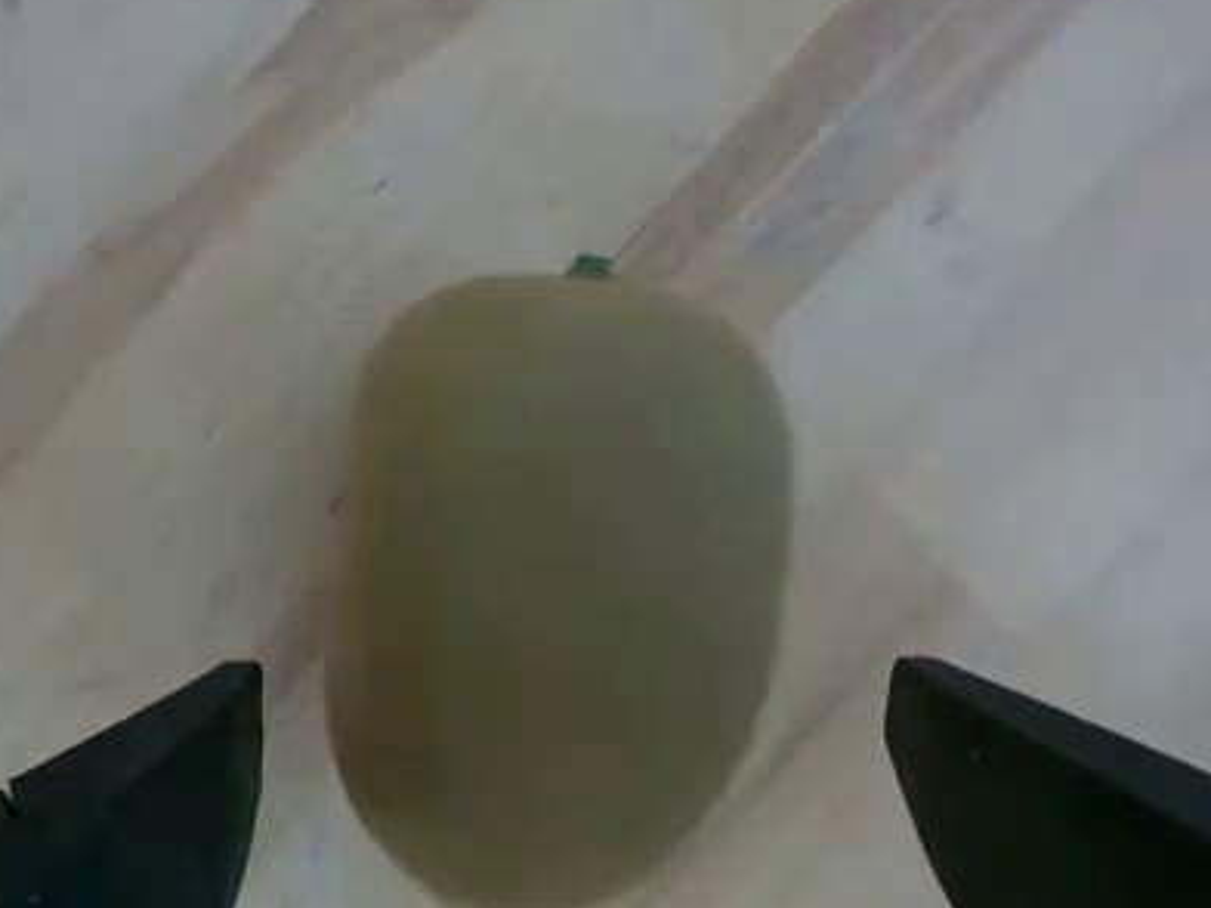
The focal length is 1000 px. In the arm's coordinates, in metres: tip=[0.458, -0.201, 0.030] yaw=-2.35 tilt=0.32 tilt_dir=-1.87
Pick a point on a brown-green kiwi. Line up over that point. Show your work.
Brown-green kiwi: at (560, 582)
Going straight down, the gripper lands at: (573, 694)
Gap right in the image ≈ -0.008 m
Gap up in the image ≈ 0.018 m
Image right, in the arm's axes = (cos(yaw), sin(yaw)) = (cos(-2.35), sin(-2.35)) = (-0.703, -0.711)
Image up, in the arm's axes = (-sin(yaw), cos(yaw)) = (0.711, -0.703)
Move = gap right × image right + gap up × image up = -0.008 × (-0.703, -0.711) + 0.018 × (0.711, -0.703) = (0.018, -0.007) m
New position = tip + move = (0.458, -0.201) + (0.018, -0.007) = (0.476, -0.208) m
Distance to move = √(0.018² + (-0.007)²) = 0.019 m
Already lined up (within 0.02 m)? 0.019 < 0.02, so yes
